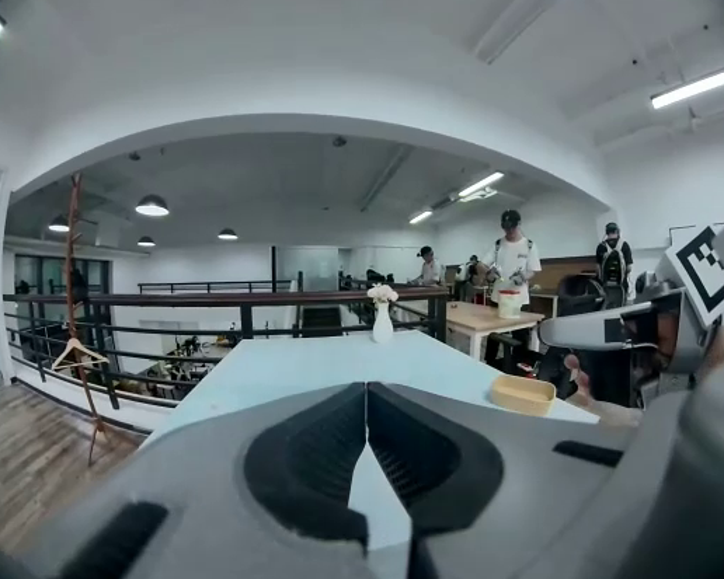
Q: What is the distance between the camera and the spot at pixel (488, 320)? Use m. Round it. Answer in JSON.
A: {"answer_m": 1.4}
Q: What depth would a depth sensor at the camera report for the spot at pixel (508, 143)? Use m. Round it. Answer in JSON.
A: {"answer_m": 1.4}
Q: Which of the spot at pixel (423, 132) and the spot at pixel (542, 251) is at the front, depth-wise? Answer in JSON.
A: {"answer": "spot at pixel (423, 132)"}
